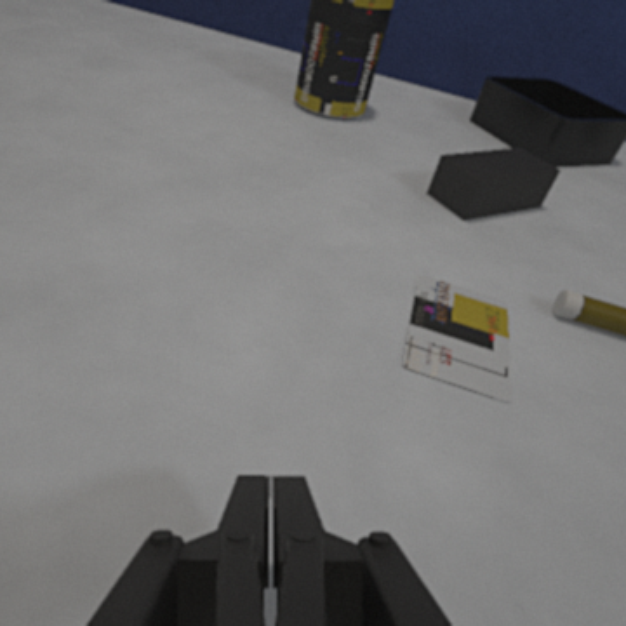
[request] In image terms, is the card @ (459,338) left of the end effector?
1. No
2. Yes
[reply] 1.
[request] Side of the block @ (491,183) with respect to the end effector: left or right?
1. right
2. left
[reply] 1.
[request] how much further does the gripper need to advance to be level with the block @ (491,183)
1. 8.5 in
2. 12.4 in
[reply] 1.
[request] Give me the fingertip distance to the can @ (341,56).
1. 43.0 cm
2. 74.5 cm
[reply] 1.
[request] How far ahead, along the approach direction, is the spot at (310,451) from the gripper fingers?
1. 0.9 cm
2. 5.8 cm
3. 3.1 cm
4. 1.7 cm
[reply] 2.
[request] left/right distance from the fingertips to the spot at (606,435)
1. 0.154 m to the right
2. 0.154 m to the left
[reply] 1.
